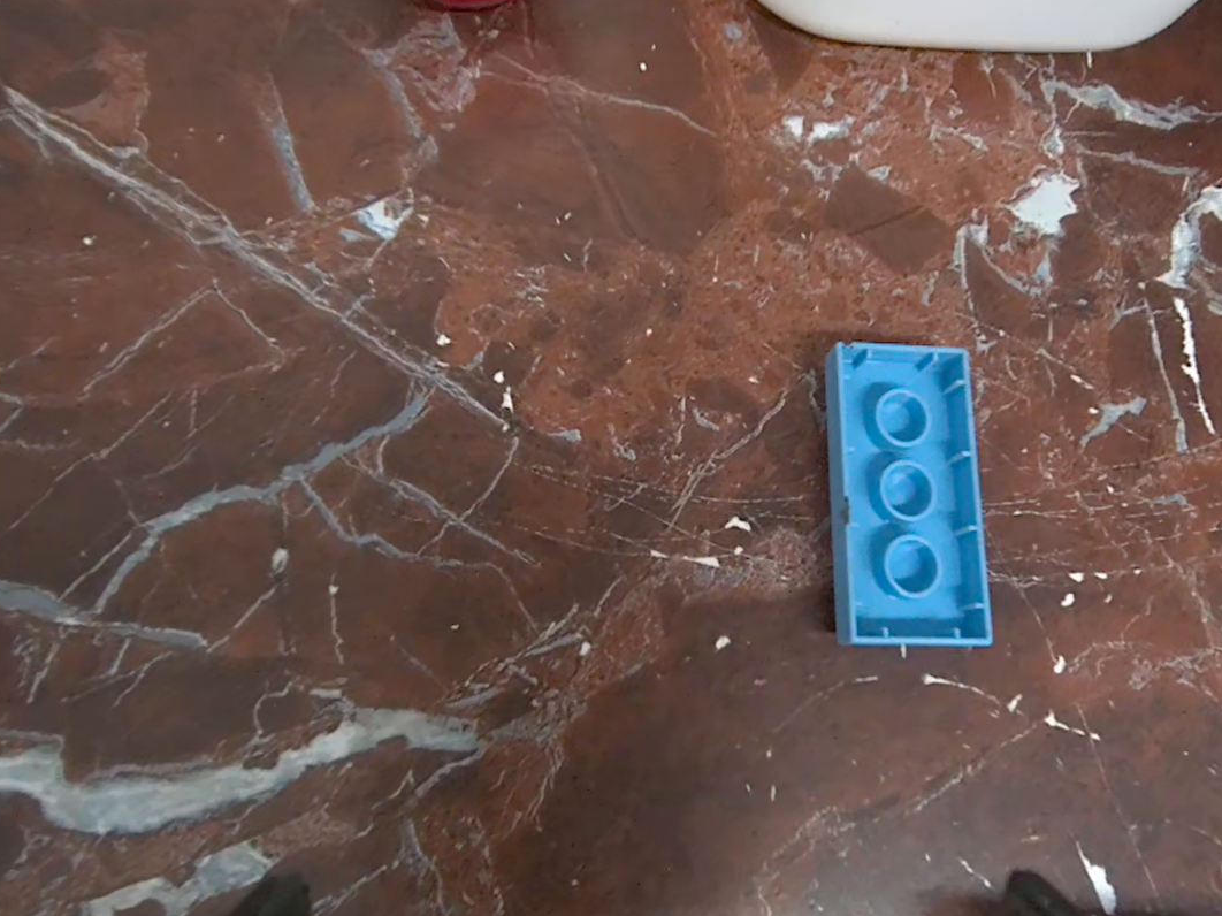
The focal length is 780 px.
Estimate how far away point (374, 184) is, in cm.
18.9
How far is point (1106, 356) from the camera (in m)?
0.20
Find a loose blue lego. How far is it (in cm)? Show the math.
Position in the image: (904, 494)
Opposite edges: (895, 344), (916, 647)
Size in pixels = √((916 − 895)² + (647 − 344)²) = 304 px
Actual size ≈ 6.5 cm
Depth = focal length × actual size ÷ size in pixels = 780 × 6.5 ÷ 304 = 16.7 cm
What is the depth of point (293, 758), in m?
0.16
